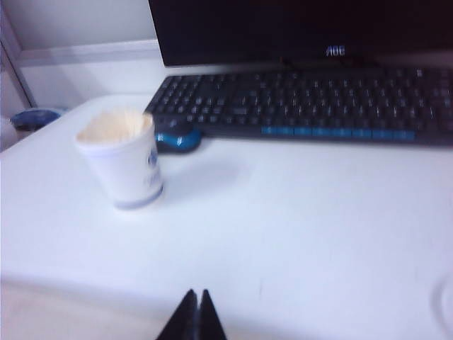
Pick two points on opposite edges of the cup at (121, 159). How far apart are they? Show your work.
Real size: about 6.7 cm
Edge pixels: (97, 175), (155, 137)
Size in the image = sqrt((155 - 97)^2 + (175 - 137)^2) = 69 px
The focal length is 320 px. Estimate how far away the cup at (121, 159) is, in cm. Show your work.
Distance from the camera = focal length * real size / size in the image = 320 * 6.7 / 69 = 31.1 cm
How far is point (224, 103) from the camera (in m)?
0.49
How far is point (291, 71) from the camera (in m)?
0.49
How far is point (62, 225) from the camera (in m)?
0.35
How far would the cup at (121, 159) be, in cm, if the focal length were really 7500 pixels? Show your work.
Distance from the camera = focal length * real size / size in the image = 7500 * 6.7 / 69 = 728.3 cm
